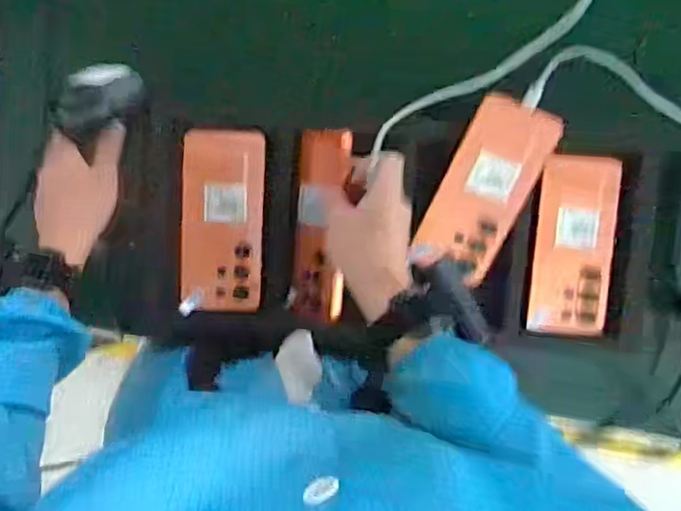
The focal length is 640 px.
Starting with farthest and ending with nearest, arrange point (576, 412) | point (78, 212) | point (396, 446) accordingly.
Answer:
point (576, 412), point (78, 212), point (396, 446)

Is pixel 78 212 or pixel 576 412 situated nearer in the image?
pixel 78 212

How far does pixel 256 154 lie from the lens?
0.60m

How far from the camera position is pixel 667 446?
0.78m

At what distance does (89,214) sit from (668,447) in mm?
658

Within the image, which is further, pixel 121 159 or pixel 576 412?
pixel 576 412

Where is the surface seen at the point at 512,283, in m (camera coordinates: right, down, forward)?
(0.161, 0.026, 0.668)

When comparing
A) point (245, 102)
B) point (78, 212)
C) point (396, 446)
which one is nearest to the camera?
point (396, 446)

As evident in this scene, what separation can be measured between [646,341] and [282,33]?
1.723 ft

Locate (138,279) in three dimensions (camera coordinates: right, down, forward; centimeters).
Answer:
(-19.0, 2.3, 57.5)

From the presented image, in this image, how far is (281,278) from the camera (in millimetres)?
618

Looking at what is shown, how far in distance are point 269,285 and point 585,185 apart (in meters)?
0.32

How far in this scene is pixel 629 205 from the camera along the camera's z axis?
30.07 inches

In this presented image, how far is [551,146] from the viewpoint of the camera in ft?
2.10

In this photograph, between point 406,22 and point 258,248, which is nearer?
point 406,22

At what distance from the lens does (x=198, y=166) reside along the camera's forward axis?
589mm

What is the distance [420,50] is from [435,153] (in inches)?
4.03

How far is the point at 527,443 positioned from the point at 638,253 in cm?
39.9

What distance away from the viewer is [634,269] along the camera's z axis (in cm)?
78.1

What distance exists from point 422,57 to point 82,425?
0.43 meters

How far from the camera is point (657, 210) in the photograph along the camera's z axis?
0.75 m

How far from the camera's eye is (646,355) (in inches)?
30.95

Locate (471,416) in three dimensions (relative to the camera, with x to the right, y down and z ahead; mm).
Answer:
(82, 107, 455)
